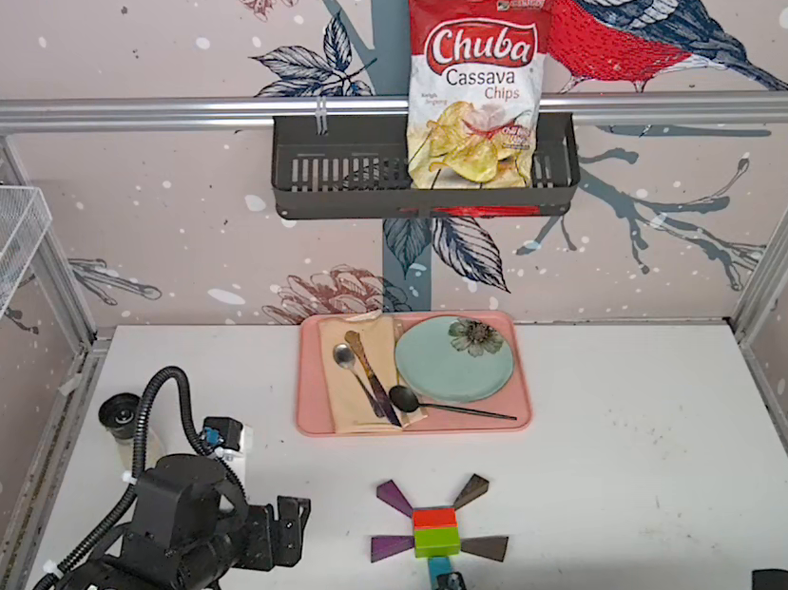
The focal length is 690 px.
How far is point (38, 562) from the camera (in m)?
0.959
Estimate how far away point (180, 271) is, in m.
1.181
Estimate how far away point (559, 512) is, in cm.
98.9
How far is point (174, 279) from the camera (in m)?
1.206
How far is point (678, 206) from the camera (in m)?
1.098
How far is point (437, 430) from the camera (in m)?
1.081
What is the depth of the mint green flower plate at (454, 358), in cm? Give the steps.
Real size ≈ 19.6 cm
Endpoints: (396, 358), (512, 358)
Size in pixels = 512 - 396 = 116 px
Distance from the camera = focal length · real size / size in pixels = 690 · 19.6 / 116 = 116.6 cm
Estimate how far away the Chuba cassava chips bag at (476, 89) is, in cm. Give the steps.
Real size ≈ 16.6 cm
Endpoints: (409, 89), (542, 89)
Size in pixels = 542 - 409 = 133 px
Distance from the camera = focal length · real size / size in pixels = 690 · 16.6 / 133 = 86.1 cm
